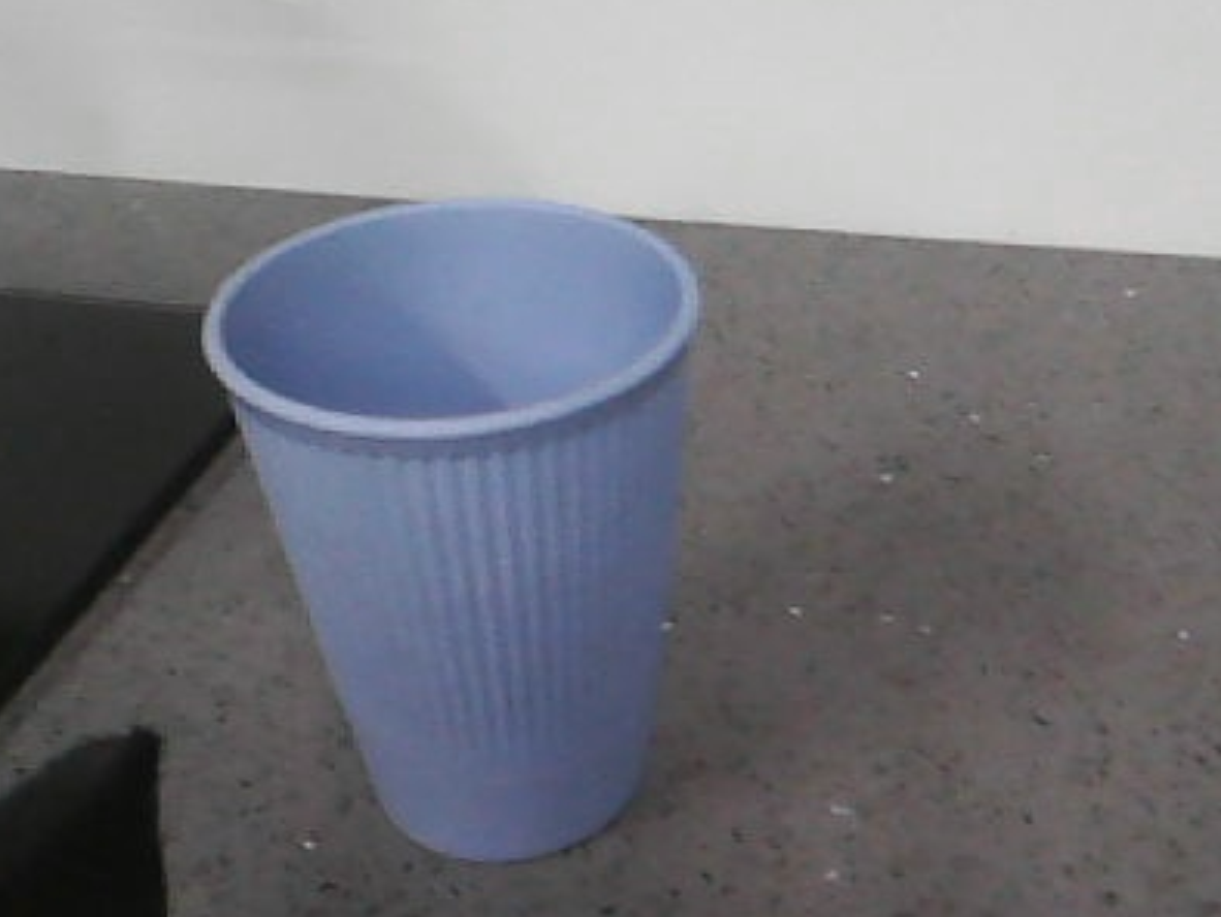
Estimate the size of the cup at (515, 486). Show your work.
Physical span ≈ 12.1 cm
Edges: (407, 206), (634, 792)
Span in pixels = √((634 - 407)² + (792 - 206)²) = 628 px
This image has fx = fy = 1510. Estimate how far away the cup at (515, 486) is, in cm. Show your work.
Distance = focal length · physical span / span in pixels = 1510 · 12.1 / 628 = 29.1 cm
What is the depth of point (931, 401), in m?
0.432
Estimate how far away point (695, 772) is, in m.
0.308
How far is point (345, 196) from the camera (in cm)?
54.9
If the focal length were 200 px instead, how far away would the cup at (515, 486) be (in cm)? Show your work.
Distance = focal length · physical span / span in pixels = 200 · 12.1 / 628 = 3.9 cm
